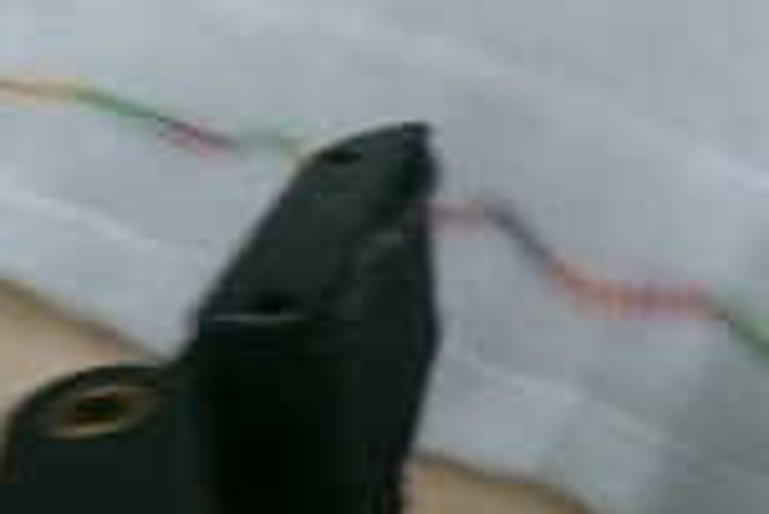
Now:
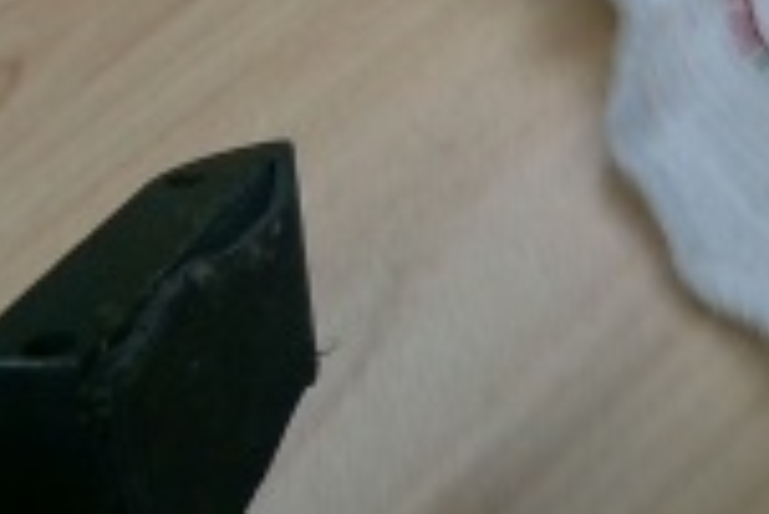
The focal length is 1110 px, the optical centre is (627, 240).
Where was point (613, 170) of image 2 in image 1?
out of view
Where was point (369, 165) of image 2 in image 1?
out of view
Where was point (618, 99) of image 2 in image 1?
out of view
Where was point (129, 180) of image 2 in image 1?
out of view
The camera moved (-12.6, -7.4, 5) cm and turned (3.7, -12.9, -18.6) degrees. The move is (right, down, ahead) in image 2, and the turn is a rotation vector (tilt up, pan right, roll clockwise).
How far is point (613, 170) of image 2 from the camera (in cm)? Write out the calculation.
Match in image 1: out of view, so can't triangulate
Estimated depth ≈ 14.6 cm
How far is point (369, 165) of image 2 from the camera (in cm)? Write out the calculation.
Match in image 1: out of view, so can't triangulate
Estimated depth ≈ 14.6 cm
